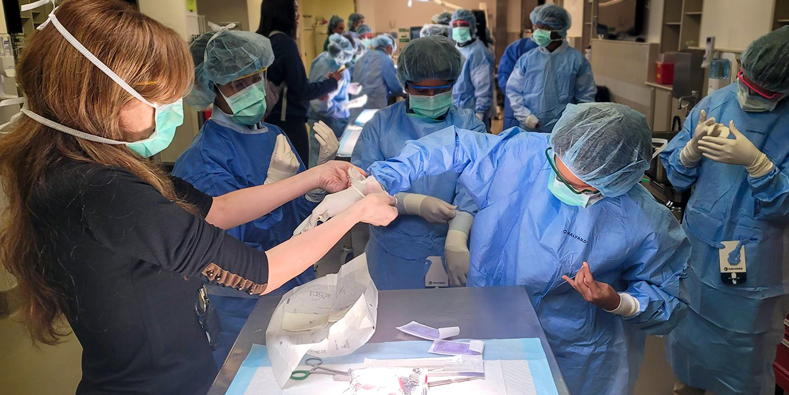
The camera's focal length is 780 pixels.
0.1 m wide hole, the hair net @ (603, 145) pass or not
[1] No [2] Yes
1
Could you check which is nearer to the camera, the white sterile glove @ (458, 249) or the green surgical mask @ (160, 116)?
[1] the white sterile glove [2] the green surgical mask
2
